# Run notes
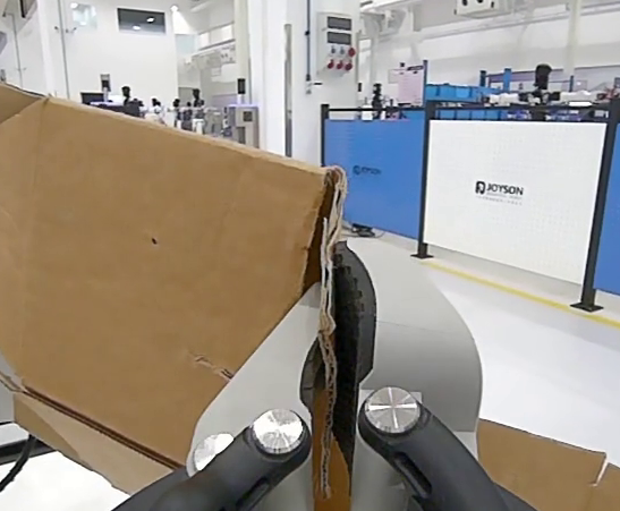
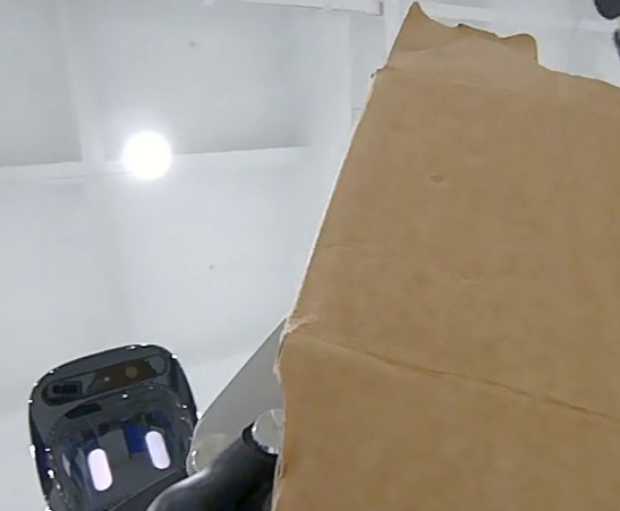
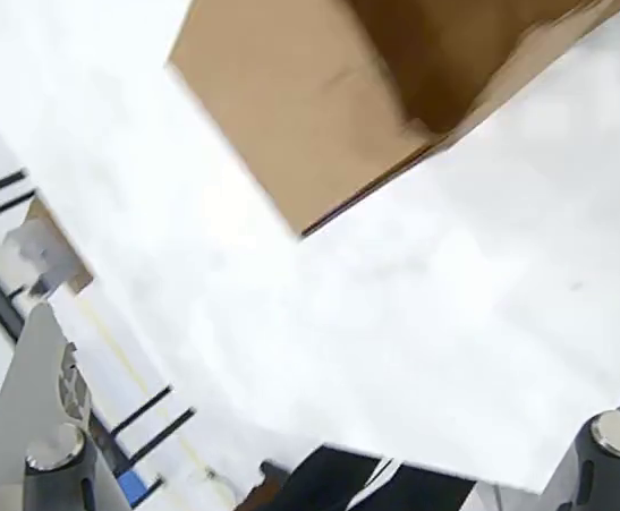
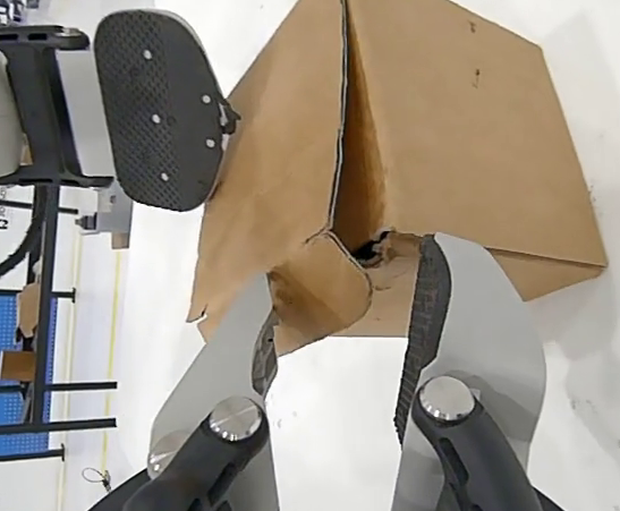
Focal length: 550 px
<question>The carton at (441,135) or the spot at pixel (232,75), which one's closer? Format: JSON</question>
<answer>{"answer": "carton at (441,135)"}</answer>
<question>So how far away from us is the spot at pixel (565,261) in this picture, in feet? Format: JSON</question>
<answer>{"answer_ft": 0.5}</answer>
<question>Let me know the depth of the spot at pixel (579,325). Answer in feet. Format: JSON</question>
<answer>{"answer_ft": 0.5}</answer>
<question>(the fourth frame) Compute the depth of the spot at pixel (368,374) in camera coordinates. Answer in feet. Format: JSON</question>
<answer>{"answer_ft": 0.8}</answer>
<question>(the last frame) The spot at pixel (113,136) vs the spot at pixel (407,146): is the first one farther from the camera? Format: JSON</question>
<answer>{"answer": true}</answer>
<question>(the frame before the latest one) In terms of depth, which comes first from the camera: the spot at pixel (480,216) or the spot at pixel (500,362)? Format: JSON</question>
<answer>{"answer": "spot at pixel (480,216)"}</answer>
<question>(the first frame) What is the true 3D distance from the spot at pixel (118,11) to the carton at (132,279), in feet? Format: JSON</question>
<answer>{"answer_ft": 19.5}</answer>
